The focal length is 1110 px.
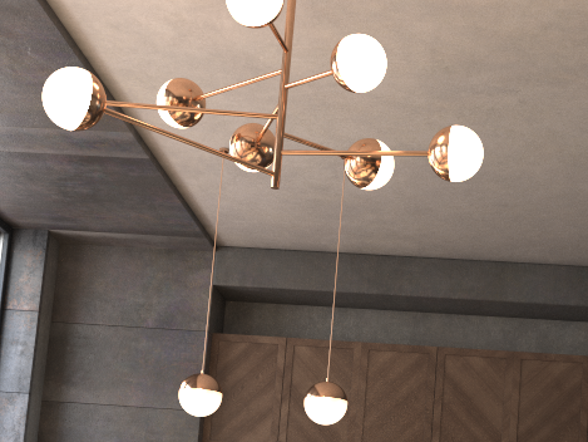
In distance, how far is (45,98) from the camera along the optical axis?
3.55 meters

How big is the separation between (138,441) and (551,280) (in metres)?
3.24

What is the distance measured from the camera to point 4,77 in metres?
5.80

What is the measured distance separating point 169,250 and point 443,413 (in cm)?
238

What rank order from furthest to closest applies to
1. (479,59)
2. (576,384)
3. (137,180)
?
(576,384) > (137,180) > (479,59)

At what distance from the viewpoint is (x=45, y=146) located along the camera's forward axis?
21.9 ft

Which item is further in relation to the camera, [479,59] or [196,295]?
[196,295]

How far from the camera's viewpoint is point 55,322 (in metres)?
8.44

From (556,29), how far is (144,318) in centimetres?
443

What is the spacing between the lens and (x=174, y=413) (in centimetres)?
809

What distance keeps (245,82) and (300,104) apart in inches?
62.0

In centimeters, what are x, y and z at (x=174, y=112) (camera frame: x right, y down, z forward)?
(-45, -41, 447)

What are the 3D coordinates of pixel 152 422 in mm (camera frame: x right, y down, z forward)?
(-1044, 1465, 8100)

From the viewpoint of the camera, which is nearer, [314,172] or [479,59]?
[479,59]

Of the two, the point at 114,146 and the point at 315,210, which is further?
the point at 315,210

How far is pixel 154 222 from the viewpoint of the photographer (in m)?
7.89

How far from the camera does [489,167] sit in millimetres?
6397

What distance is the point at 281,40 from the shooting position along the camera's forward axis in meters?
4.10

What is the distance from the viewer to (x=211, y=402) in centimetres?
603

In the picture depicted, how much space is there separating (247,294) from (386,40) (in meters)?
3.79

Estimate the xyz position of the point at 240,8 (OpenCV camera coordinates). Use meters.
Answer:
(-0.17, -0.67, 3.77)

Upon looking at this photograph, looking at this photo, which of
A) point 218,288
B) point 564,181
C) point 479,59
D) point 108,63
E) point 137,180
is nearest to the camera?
point 479,59

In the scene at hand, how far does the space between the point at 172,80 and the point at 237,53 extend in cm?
93
